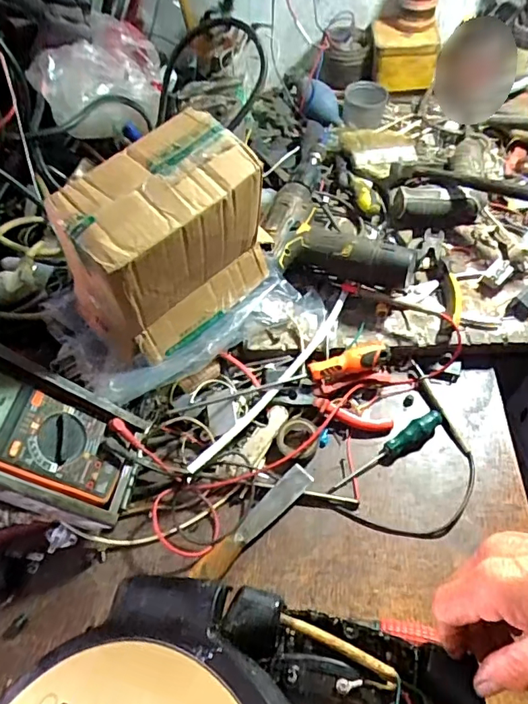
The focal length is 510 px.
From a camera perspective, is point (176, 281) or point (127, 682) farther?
point (176, 281)

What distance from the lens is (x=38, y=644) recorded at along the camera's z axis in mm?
454

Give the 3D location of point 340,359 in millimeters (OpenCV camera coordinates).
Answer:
(82, 8, 547)

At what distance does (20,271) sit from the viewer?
1.866ft

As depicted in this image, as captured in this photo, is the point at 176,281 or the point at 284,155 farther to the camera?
the point at 284,155

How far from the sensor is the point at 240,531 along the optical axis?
482mm

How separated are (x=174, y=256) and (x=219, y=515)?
254mm

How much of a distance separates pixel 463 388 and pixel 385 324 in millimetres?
114

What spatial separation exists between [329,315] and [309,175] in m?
0.217

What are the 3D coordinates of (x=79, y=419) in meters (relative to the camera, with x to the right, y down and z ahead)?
(-0.172, 0.063, 0.477)

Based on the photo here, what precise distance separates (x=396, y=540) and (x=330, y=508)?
0.223 ft

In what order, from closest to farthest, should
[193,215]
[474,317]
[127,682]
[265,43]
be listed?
[127,682], [193,215], [474,317], [265,43]

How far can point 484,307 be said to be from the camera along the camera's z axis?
61.1 cm

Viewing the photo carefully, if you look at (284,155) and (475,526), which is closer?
(475,526)

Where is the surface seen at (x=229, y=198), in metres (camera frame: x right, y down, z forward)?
(-0.030, -0.133, 0.440)

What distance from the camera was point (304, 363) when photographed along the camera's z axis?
0.567 metres

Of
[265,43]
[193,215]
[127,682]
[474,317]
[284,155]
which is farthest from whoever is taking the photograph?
[265,43]

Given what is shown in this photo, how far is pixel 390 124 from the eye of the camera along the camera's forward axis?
94.1cm

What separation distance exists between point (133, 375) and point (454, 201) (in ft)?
1.527

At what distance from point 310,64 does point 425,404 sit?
0.721 metres

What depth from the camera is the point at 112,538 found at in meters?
0.493

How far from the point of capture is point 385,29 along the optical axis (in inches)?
45.06

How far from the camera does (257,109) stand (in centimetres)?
93.6
